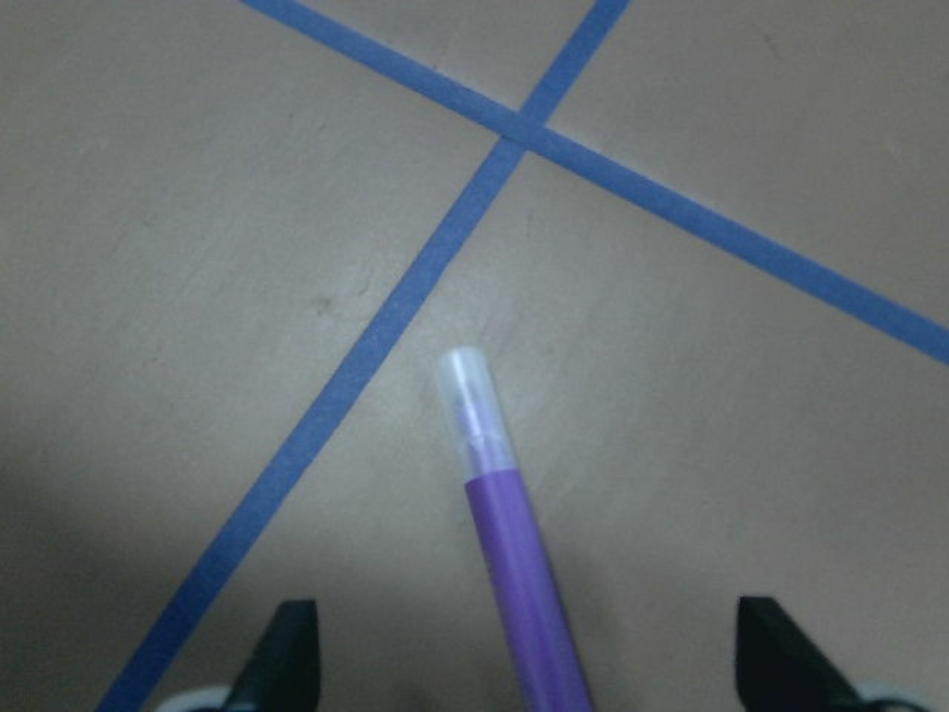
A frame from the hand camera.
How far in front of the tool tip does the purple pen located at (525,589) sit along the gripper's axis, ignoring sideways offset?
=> ~1.3 cm
